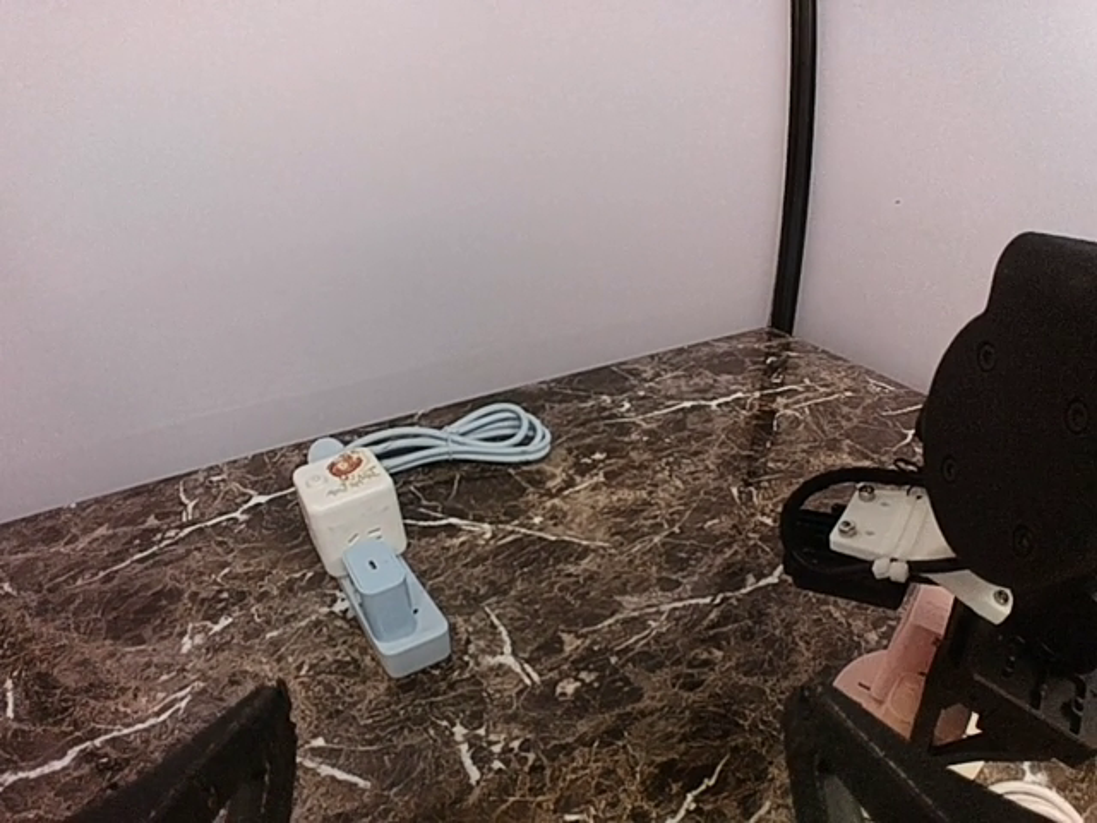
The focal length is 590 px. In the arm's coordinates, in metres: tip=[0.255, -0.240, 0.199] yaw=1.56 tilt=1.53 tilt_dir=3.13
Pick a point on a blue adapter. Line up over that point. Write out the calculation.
Blue adapter: at (391, 600)
Where the gripper would land: below the picture
Offset right in the picture ~ -0.081 m
Offset up in the picture ~ 0.162 m
Picture right, in the arm's axes = (cos(yaw), sin(yaw)) = (cos(1.56), sin(1.56)) = (0.011, 1.000)
Picture up, in the arm's axes = (-sin(yaw), cos(yaw)) = (-1.000, 0.011)
Move = offset right * picture right + offset up * picture up = -0.081 * (0.011, 1.000) + 0.162 * (-1.000, 0.011) = (-0.163, -0.079) m
Goal = tip + move = (0.255, -0.240) + (-0.163, -0.079) = (0.092, -0.319) m
Length of the move = sqrt((-0.163)**2 + (-0.079)**2) = 0.181 m
Lined up before the move (within 0.02 m)? 0.181 >= 0.02, so no
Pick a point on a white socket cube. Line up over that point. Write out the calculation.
White socket cube: at (348, 501)
Where the gripper would land: below the picture
Offset right in the picture ~ -0.115 m
Offset up in the picture ~ 0.217 m
Picture right, in the arm's axes = (cos(yaw), sin(yaw)) = (cos(1.56), sin(1.56)) = (0.011, 1.000)
Picture up, in the arm's axes = (-sin(yaw), cos(yaw)) = (-1.000, 0.011)
Move = offset right * picture right + offset up * picture up = -0.115 * (0.011, 1.000) + 0.217 * (-1.000, 0.011) = (-0.218, -0.113) m
Goal = tip + move = (0.255, -0.240) + (-0.218, -0.113) = (0.037, -0.353) m
Length of the move = sqrt((-0.218)**2 + (-0.113)**2) = 0.246 m
Lined up before the move (within 0.02 m)? 0.246 >= 0.02, so no
